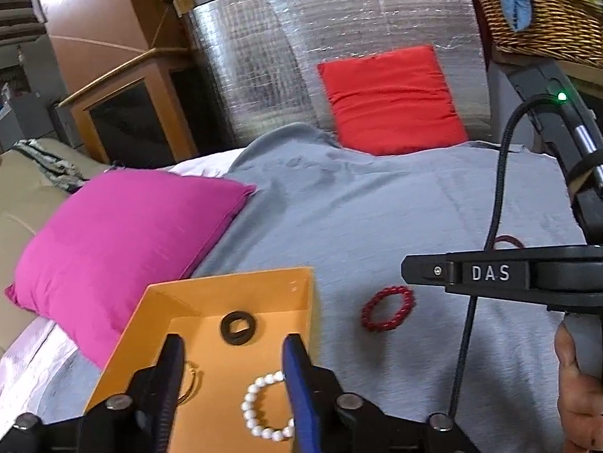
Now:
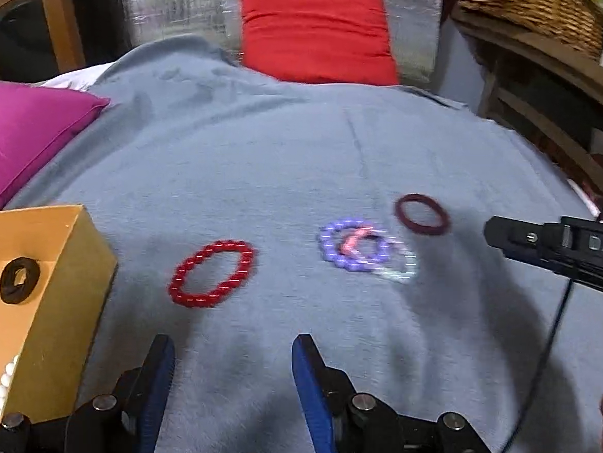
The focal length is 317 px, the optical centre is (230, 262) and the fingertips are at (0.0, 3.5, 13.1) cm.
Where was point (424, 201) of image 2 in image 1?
[509, 240]
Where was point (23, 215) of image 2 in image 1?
[237, 278]
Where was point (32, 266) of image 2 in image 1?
[248, 317]
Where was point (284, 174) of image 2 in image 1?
[415, 237]
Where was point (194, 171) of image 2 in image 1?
[351, 241]
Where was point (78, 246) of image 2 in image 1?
[311, 297]
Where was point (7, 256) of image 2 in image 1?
[218, 311]
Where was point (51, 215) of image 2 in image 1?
[269, 277]
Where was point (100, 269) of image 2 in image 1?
[318, 313]
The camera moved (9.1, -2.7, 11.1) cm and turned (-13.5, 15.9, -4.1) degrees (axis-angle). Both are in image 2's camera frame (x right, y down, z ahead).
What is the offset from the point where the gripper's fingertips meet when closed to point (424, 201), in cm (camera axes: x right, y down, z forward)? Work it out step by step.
In image 1: (509, 240)
Lens distortion: too large to triangulate
Estimated depth ≈ 25.1 cm
Right of the camera ≈ 18.0 cm
Down from the camera ≈ -5.6 cm
Offset = (right, down, depth) − fingertips = (18.0, -5.6, 25.1) − (0.0, 3.5, 13.1) = (18.0, -9.1, 12.0) cm
Between the fingers? no
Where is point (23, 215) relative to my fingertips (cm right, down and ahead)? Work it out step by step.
In image 1: (237, 278)
Lens distortion: too large to triangulate
Estimated depth ≈ 20.0 cm
Right of the camera ≈ -15.6 cm
Down from the camera ≈ -3.5 cm
Offset = (right, down, depth) − fingertips = (-15.6, -3.5, 20.0) − (0.0, 3.5, 13.1) = (-15.6, -7.0, 6.9) cm
Between the fingers? no
